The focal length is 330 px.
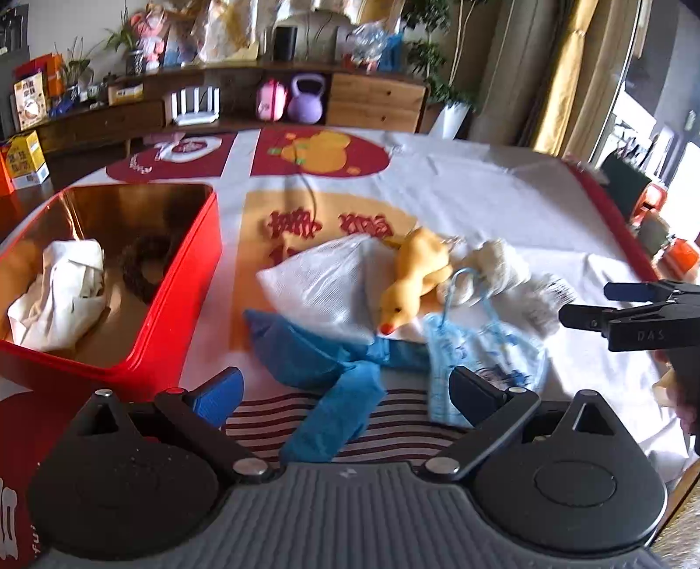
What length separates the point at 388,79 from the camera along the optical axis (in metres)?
1.39

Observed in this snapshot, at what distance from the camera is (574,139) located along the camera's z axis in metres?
1.38

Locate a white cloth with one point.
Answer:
(61,293)

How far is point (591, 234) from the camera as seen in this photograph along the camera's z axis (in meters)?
0.44

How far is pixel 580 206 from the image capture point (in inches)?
18.97

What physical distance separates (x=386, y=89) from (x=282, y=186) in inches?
55.22

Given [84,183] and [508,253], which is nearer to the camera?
[508,253]

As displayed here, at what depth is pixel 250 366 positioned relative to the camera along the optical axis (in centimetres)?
20.5

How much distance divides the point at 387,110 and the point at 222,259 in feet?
5.14

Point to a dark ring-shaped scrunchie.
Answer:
(136, 268)

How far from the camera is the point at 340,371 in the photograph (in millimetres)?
185

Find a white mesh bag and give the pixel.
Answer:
(324, 289)

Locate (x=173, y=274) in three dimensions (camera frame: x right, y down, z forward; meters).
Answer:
(-0.101, -0.010, 0.173)

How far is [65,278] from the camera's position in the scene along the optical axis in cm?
18.0

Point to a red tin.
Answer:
(193,280)

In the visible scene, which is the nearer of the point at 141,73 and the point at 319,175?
the point at 319,175

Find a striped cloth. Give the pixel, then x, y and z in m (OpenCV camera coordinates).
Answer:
(271, 420), at (-0.044, 0.076, 0.179)

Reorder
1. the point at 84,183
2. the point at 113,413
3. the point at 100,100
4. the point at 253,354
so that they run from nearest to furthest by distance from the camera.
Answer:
the point at 113,413 < the point at 253,354 < the point at 84,183 < the point at 100,100

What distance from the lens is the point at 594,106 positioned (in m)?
1.20

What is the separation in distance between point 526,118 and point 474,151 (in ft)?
4.43

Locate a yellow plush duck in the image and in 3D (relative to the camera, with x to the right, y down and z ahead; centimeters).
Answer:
(416,276), at (5.3, -1.2, 24.5)

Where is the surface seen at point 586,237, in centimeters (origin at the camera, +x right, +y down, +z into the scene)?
(40.4, -9.2, 43.8)

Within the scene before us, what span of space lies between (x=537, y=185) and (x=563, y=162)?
0.12 m
